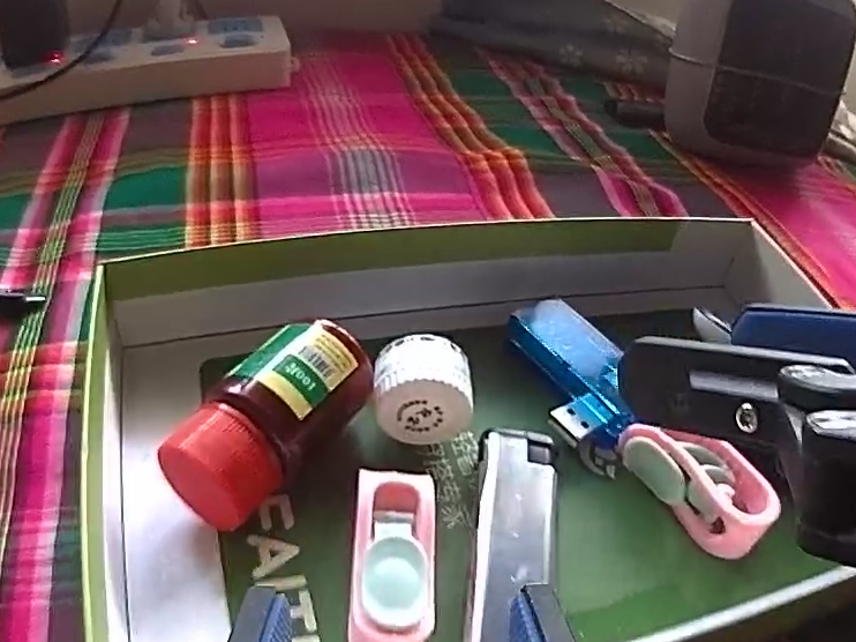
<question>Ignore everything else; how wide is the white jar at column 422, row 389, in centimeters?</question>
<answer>About 2.7 centimeters.</answer>
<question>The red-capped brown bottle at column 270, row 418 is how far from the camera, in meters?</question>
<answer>About 0.169 meters.</answer>
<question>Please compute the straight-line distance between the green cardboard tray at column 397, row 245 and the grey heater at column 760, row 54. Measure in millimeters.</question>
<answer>About 266 millimeters.</answer>
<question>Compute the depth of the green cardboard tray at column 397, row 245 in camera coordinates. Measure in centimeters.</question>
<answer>About 22.1 centimeters.</answer>
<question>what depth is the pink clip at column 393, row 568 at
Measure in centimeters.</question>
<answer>About 15.2 centimeters.</answer>
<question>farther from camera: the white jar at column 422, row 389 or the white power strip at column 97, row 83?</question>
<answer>The white power strip.</answer>
